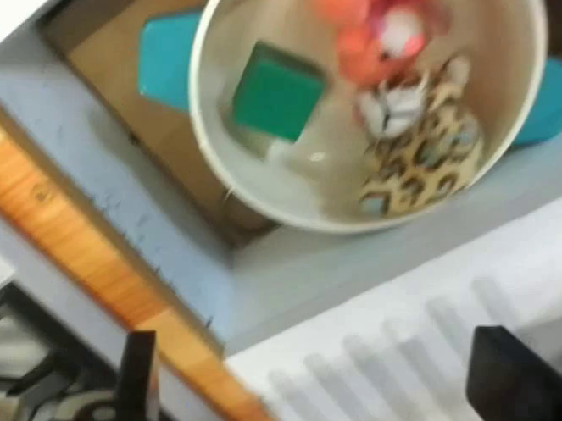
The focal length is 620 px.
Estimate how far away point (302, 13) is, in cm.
26.5
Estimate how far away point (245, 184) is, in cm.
24.3
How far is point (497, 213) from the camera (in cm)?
22.6
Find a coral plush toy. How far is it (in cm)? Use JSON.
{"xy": [362, 35], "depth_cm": 24.4}
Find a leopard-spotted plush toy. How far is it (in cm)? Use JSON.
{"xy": [428, 156], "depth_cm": 24.3}
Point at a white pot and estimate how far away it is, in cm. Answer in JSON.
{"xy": [331, 182], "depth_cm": 26.9}
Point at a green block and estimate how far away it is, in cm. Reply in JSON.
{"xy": [278, 91], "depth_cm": 25.7}
